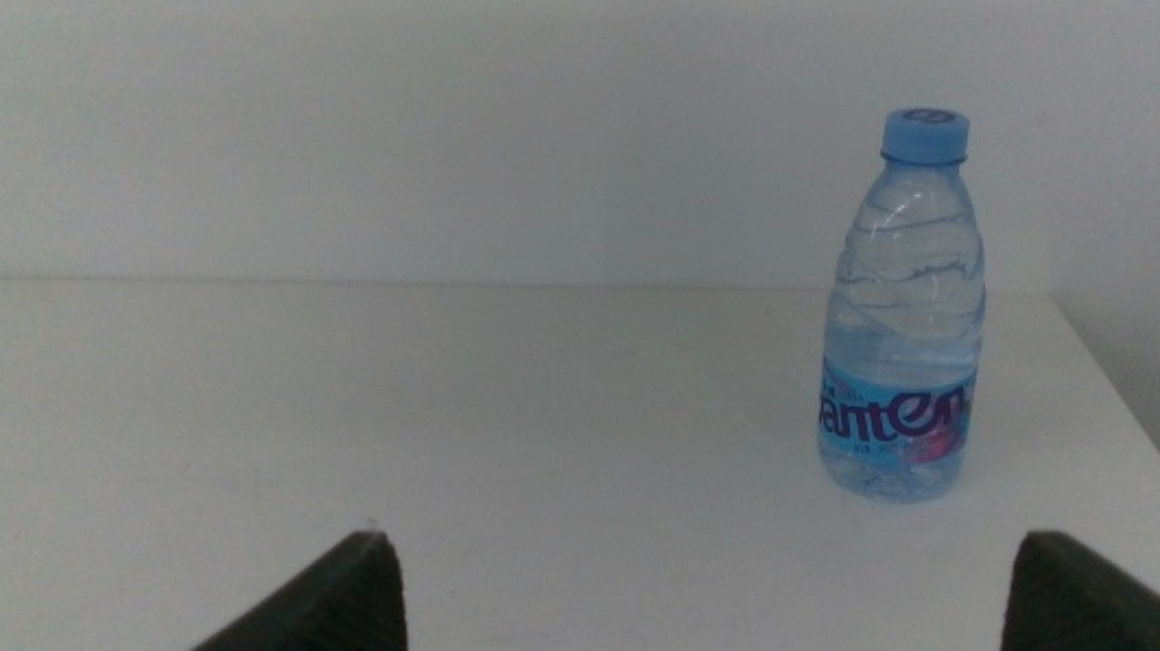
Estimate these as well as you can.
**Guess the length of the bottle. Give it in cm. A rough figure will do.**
It comes to about 17 centimeters.

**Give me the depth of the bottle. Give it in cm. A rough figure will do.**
I'd say 41 centimeters.

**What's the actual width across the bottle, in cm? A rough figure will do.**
Just about 6 centimeters.

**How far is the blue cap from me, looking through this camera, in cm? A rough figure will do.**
Close to 38 centimeters.

